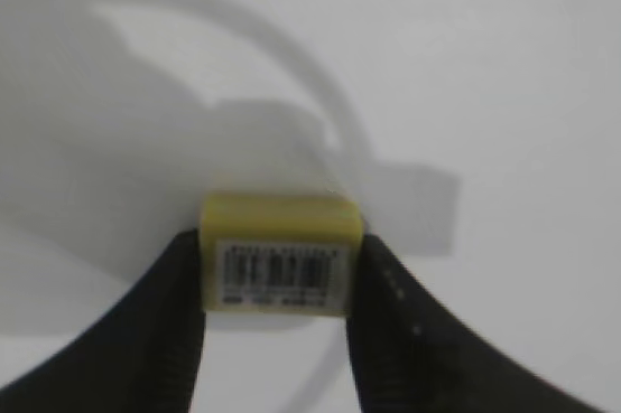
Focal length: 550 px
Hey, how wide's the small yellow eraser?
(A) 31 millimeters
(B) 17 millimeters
(A)
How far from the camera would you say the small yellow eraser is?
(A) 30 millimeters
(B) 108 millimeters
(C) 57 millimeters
(B)
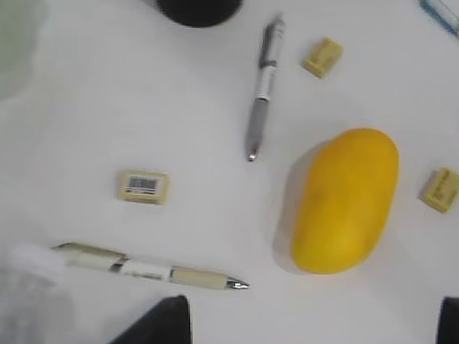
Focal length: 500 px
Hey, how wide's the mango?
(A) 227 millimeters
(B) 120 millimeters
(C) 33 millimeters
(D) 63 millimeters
(D)
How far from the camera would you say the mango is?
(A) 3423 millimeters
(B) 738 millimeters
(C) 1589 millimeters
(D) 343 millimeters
(D)
